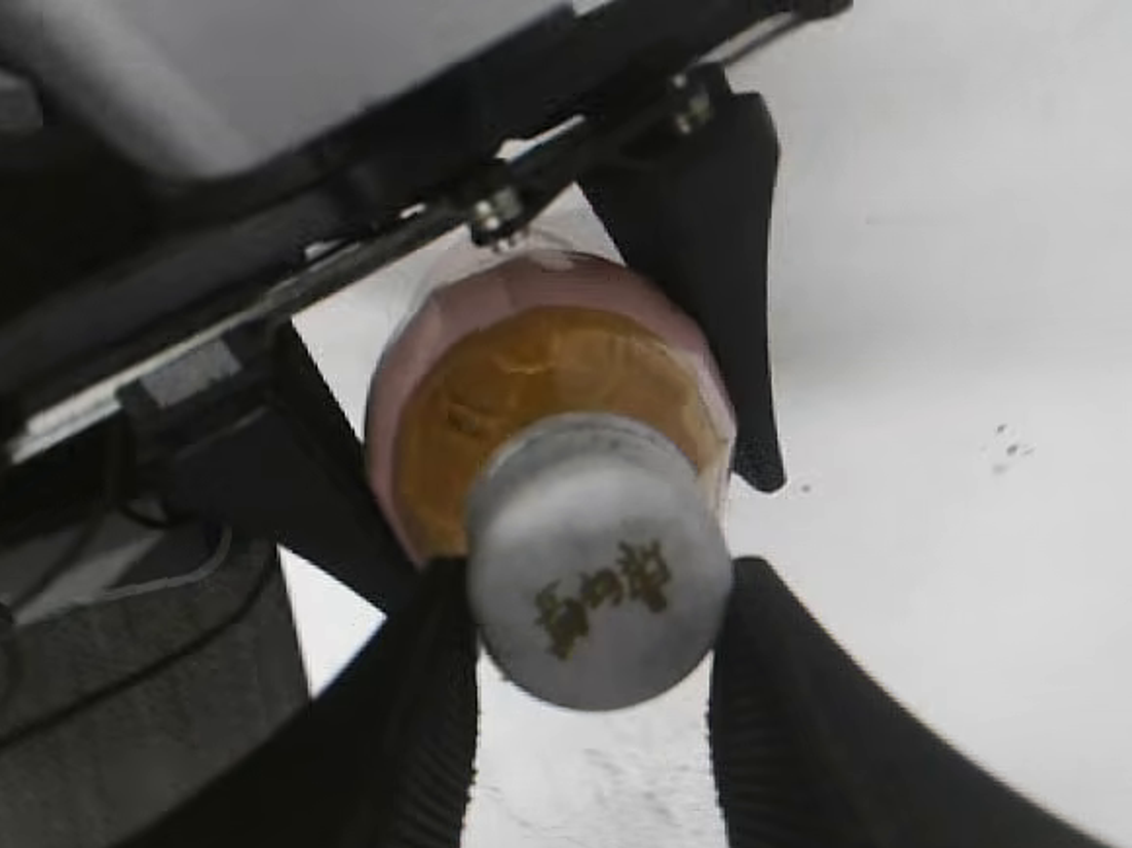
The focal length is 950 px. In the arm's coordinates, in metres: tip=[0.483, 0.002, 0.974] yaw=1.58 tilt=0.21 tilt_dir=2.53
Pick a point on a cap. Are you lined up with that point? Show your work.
Cap: pixel (599, 562)
Going straight down, the gripper lands at: (599, 633)
Error right in the image ≈ -0.003 m
Error up in the image ≈ 0.018 m
Image right, in the arm's axes = (cos(yaw), sin(yaw)) = (cos(1.58), sin(1.58)) = (-0.009, 1.000)
Image up, in the arm's axes = (-sin(yaw), cos(yaw)) = (-1.000, -0.009)
Move = error right · image right + error up · image up = -0.003 · (-0.009, 1.000) + 0.018 · (-1.000, -0.009) = (-0.018, -0.003) m
Goal = tip + move = (0.483, 0.002) + (-0.018, -0.003) = (0.465, -0.001) m
Distance to move = √((-0.018)² + (-0.003)²) = 0.018 m
Lined up (within 0.02 m)? 0.018 < 0.02, so yes
